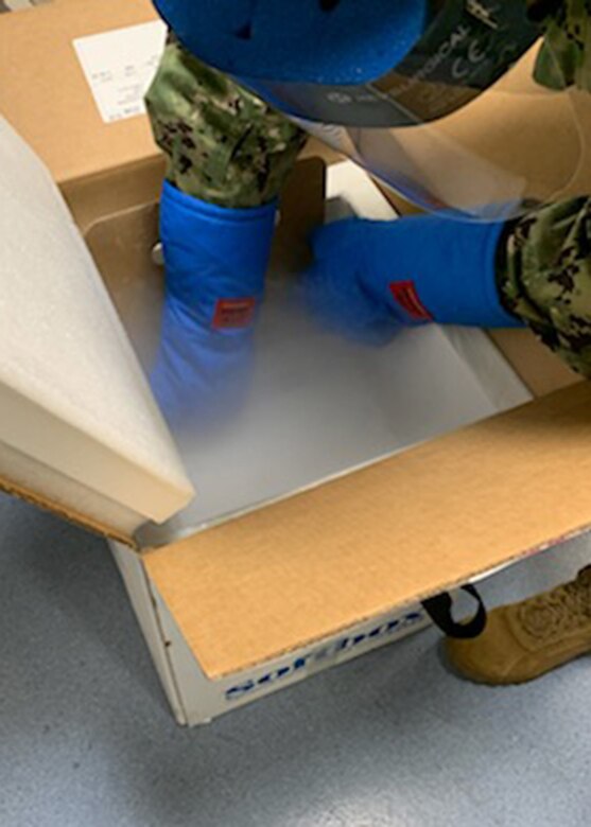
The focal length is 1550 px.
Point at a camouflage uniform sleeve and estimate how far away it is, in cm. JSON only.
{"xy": [219, 135], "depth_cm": 160.1}
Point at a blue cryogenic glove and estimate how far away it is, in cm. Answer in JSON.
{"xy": [208, 304], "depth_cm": 180.2}
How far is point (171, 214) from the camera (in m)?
1.698
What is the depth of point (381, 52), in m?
1.172
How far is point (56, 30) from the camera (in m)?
1.844
